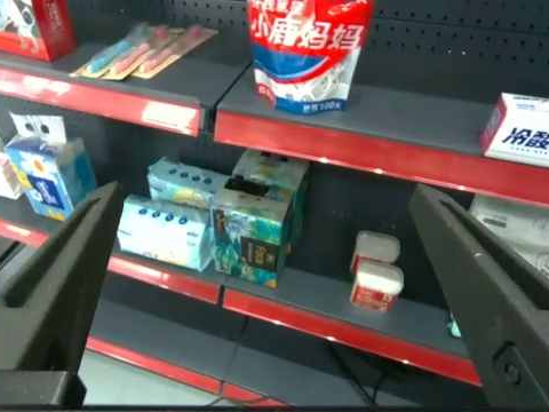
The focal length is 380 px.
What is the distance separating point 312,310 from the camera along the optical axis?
736mm

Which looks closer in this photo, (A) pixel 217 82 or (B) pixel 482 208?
(A) pixel 217 82

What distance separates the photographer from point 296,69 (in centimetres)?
45.6

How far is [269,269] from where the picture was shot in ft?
2.416

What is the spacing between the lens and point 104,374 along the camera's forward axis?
1120mm

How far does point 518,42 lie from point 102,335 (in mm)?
1241

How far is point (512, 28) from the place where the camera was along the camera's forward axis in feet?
2.031

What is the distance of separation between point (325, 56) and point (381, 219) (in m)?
0.522

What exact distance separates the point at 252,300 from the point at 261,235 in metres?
0.164

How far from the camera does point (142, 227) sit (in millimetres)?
773

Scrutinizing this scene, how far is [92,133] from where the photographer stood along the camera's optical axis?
0.944 m

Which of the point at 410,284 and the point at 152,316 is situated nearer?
the point at 410,284

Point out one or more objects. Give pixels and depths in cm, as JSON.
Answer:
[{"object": "teal box", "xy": [259, 218], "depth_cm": 65.3}]

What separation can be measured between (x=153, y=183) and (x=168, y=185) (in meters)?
0.038

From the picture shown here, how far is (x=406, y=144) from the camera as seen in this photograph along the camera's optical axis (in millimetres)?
443

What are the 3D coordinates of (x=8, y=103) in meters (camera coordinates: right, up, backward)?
(-0.739, 0.286, -0.970)

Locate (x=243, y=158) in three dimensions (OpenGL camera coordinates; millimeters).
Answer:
(-65, 96, -759)
